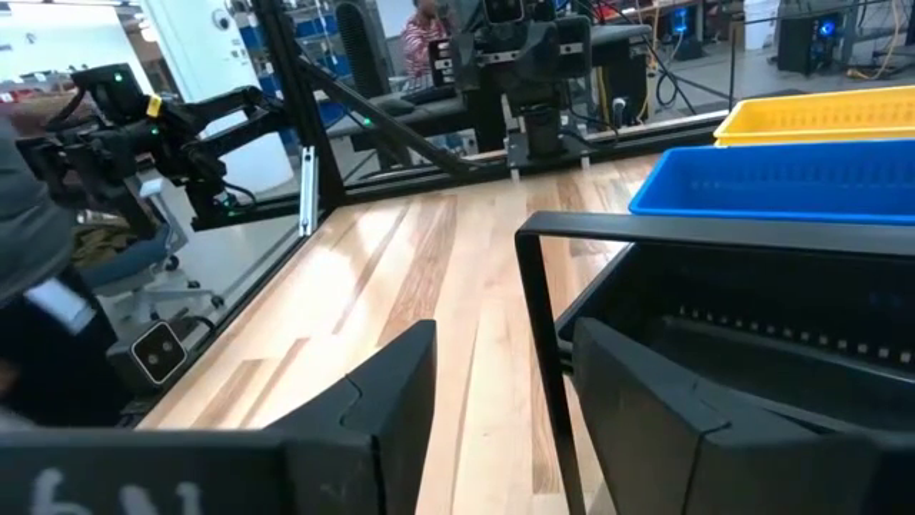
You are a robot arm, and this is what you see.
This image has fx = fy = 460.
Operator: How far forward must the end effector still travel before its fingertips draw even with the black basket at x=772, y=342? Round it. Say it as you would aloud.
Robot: ten centimetres
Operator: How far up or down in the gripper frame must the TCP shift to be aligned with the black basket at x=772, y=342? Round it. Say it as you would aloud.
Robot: six centimetres down
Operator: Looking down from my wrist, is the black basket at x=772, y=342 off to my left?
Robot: no
